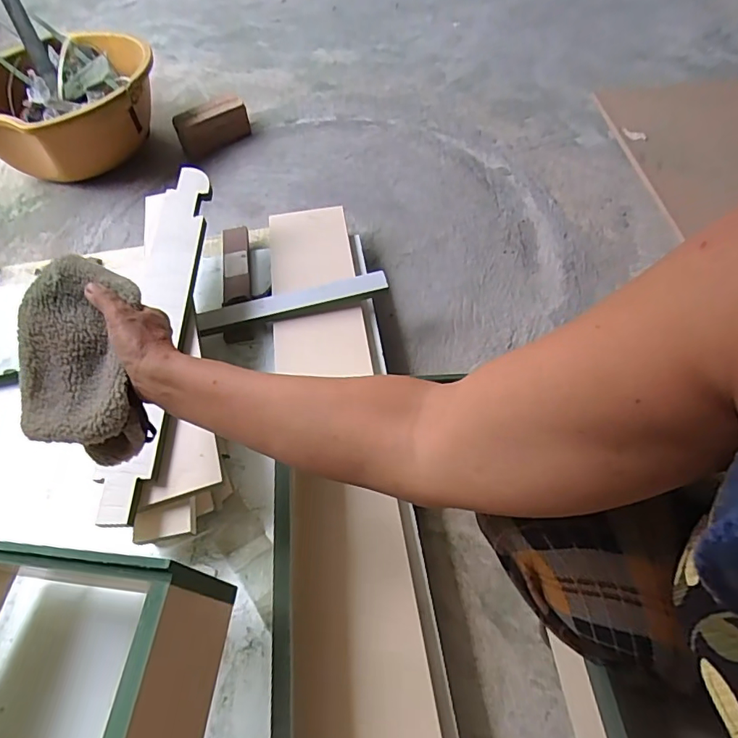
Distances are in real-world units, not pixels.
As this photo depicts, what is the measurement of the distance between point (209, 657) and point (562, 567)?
0.321 meters

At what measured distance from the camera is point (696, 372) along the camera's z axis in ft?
0.698

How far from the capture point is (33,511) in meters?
0.632

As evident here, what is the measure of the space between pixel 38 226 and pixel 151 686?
92.7cm

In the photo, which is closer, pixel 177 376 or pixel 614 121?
pixel 177 376

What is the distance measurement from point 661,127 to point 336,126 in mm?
669

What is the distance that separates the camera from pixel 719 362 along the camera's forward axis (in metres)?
0.207

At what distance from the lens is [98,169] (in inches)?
40.34

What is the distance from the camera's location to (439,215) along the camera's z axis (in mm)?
974

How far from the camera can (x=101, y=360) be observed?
414 mm

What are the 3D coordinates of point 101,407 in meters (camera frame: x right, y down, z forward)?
(-0.214, 0.030, 0.391)

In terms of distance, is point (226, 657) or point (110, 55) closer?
point (226, 657)

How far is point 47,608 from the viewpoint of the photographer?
1.786ft

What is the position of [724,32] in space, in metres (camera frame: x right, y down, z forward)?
(0.849, -0.807, 1.235)

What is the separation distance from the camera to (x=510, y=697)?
1.826ft

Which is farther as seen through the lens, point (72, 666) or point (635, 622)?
point (72, 666)

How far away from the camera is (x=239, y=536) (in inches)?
23.64

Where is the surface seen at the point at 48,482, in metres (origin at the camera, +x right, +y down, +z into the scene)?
(-0.423, 0.149, 0.644)

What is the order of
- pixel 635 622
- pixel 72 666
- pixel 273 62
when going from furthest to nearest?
pixel 273 62, pixel 72 666, pixel 635 622

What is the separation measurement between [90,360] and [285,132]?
0.927 metres

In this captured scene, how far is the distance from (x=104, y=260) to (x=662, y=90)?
1.155m

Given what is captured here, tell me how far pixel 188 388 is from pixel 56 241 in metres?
0.786

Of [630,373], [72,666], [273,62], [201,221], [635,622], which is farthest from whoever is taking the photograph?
[273,62]
